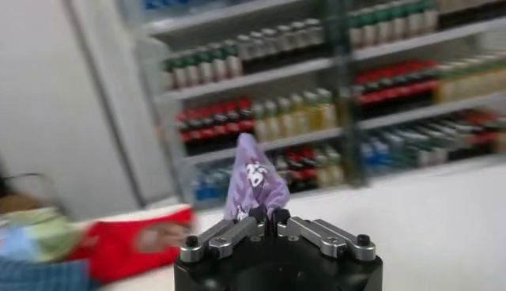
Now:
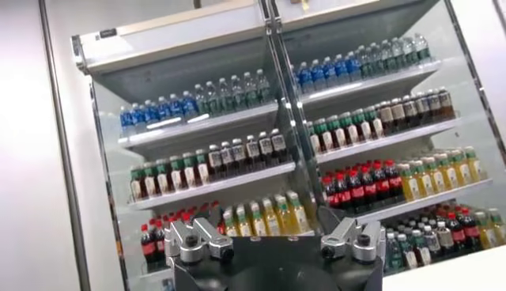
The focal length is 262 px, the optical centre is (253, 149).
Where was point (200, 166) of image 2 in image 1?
[231, 58]
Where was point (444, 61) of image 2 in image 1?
out of view
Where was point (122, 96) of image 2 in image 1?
out of view
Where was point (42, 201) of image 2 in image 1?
[71, 87]
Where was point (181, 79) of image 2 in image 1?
out of view
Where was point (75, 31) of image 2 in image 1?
out of view
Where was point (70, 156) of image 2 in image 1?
[89, 41]
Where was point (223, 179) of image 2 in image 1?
[255, 73]
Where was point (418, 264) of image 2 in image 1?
[432, 161]
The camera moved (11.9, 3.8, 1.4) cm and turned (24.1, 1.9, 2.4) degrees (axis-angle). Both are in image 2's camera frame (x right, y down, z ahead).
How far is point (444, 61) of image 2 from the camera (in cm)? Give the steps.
In image 1: out of view, so can't triangulate
Depth ~ 145.2 cm
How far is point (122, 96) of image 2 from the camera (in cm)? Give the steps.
In image 1: out of view, so can't triangulate
Depth ~ 152.8 cm
